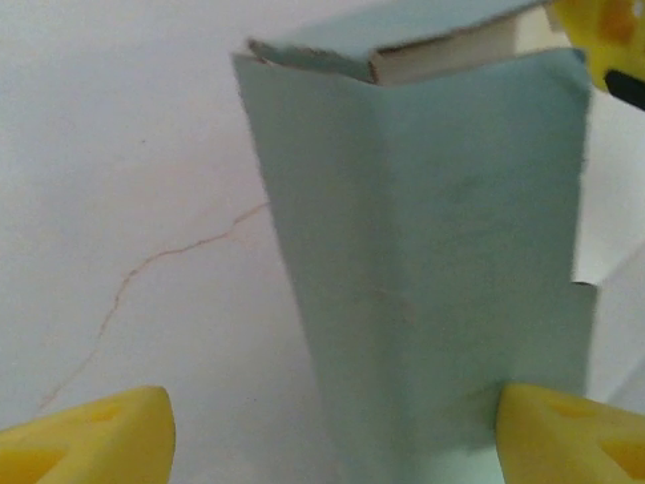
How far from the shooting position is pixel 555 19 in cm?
9.8

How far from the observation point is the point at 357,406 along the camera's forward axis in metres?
0.106

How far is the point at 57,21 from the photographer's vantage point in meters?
0.282

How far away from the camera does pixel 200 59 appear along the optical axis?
0.275 m

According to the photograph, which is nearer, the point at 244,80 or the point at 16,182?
the point at 244,80

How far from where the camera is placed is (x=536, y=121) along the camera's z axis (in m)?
0.075

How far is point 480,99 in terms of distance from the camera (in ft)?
0.230

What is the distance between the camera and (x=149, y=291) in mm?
190

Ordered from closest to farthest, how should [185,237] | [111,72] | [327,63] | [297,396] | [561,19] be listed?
[327,63] → [561,19] → [297,396] → [185,237] → [111,72]

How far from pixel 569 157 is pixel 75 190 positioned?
0.194m

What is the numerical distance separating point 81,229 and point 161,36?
0.135 metres

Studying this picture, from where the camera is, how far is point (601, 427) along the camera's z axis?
0.073 metres

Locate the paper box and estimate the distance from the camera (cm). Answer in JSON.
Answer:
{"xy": [432, 273], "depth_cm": 8.0}

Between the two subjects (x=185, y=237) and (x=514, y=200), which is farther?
(x=185, y=237)

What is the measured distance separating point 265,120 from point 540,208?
0.046 m

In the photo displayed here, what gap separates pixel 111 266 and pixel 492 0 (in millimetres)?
161

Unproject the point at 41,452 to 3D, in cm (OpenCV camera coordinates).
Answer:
(-3.9, 2.9, 7.3)

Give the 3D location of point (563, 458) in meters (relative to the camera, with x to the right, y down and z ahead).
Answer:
(0.032, 0.029, 0.070)
